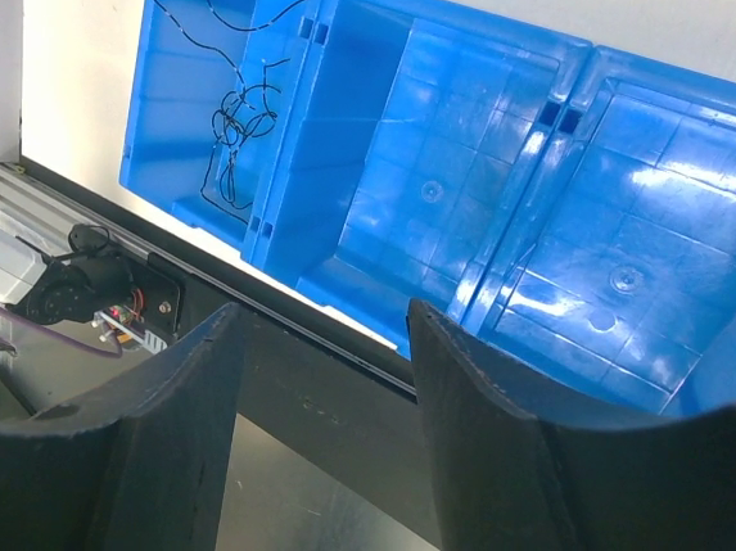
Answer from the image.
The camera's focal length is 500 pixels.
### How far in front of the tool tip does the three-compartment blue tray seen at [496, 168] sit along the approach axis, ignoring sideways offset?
Approx. 201 mm.

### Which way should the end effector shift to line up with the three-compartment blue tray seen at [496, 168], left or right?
Right.

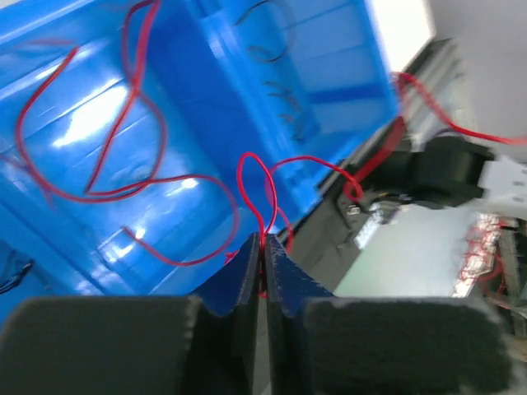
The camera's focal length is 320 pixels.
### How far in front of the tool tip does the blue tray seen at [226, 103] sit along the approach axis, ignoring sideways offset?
Approx. 124 mm.

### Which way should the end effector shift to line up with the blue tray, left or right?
Left.

